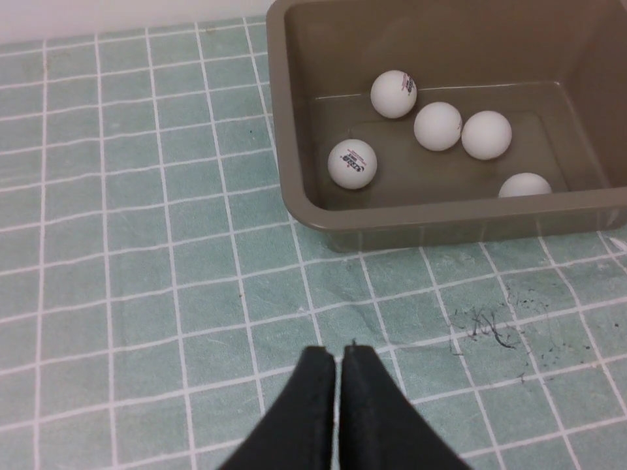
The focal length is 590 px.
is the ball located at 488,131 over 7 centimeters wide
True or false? false
